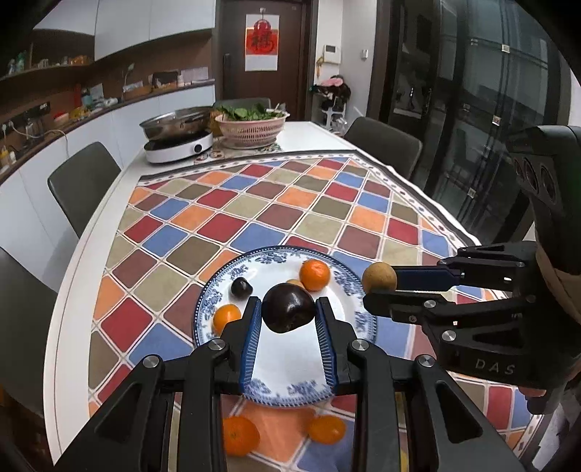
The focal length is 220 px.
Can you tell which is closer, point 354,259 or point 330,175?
point 354,259

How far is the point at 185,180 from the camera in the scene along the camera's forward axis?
0.515 m

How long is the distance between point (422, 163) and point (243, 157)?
139.7 centimetres

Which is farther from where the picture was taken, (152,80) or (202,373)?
(152,80)

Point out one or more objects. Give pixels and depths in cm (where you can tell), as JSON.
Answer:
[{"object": "door", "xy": [261, 42]}, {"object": "dark plum", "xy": [289, 308], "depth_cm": 11.2}, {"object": "plate", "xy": [349, 287], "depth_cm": 28.0}]

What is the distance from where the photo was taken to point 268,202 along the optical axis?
0.437 m

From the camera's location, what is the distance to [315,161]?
61.7cm

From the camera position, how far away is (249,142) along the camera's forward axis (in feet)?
2.122

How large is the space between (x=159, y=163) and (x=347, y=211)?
24.11 inches

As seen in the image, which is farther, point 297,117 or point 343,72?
point 297,117

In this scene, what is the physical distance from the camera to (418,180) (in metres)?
1.454

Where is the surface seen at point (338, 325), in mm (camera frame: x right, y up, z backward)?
(23, -36, -95)

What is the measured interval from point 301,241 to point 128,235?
33.4 cm

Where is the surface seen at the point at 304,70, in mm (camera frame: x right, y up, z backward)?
(163, 1796, -1760)

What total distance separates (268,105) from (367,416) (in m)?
1.369

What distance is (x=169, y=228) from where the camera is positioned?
0.370 m

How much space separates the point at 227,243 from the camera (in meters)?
0.349

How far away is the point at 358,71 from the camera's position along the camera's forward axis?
147.8 cm
